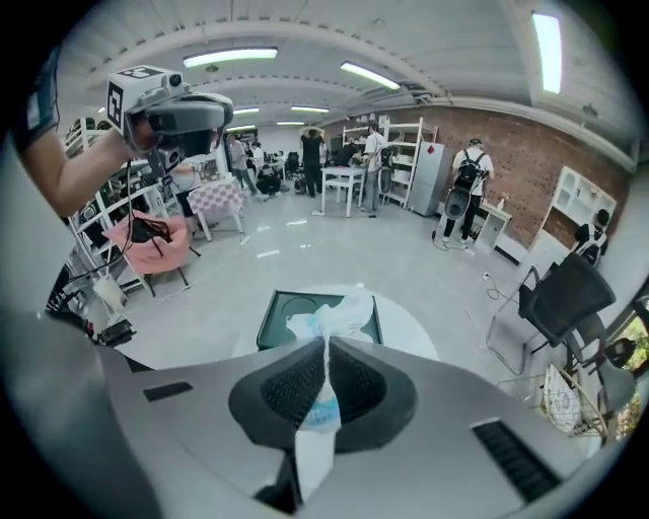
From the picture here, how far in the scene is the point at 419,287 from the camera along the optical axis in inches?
70.19

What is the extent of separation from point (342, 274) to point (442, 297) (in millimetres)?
1328

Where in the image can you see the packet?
(340,314)

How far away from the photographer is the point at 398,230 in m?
3.055

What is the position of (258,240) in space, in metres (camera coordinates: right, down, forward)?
(-1.264, -0.344, 2.573)

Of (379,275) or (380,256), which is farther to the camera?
(380,256)

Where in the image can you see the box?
(280, 310)

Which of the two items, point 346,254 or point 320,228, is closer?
point 346,254

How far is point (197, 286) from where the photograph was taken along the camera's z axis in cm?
166.7

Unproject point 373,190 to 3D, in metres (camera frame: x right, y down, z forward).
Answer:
(1.086, -1.701, 3.448)

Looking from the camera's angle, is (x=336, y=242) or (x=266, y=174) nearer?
(x=336, y=242)

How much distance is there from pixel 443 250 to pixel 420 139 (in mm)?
3171

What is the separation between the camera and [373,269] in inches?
80.96

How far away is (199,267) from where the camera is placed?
1959 millimetres

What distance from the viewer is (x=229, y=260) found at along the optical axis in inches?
83.29

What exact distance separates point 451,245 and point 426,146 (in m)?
2.692

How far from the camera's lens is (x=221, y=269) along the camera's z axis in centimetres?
195.7

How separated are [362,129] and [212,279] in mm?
6641

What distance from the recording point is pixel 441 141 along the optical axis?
314.6cm
